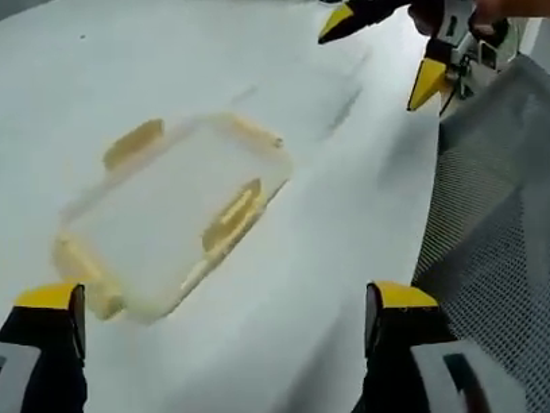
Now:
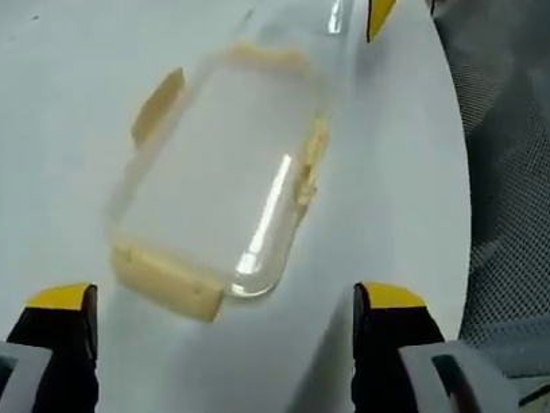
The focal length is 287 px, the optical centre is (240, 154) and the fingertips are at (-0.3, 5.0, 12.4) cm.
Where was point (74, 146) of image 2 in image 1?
[63, 155]
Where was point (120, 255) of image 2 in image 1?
[59, 243]
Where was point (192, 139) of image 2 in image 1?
[151, 180]
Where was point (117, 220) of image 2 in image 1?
[69, 221]
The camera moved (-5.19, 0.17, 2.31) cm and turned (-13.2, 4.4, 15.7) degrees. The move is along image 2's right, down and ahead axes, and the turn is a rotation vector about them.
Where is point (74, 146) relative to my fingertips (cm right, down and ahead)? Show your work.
In image 1: (63, 155)
Lens distortion: too large to triangulate
Depth: about 19.6 cm
Right of the camera: about -12.8 cm
Down from the camera: about -0.6 cm
Offset = (right, down, depth) - fingertips = (-12.8, -0.6, 19.6) - (-0.3, 5.0, 12.4) = (-12.5, -5.6, 7.2) cm
Between the fingers? no
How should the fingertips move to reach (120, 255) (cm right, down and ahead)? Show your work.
In image 1: (59, 243)
Lens distortion: too large to triangulate
Depth: about 14.9 cm
Right of the camera: about -6.9 cm
Down from the camera: about 5.9 cm
Offset = (right, down, depth) - fingertips = (-6.9, 5.9, 14.9) - (-0.3, 5.0, 12.4) = (-6.6, 0.9, 2.5) cm
Between the fingers? no
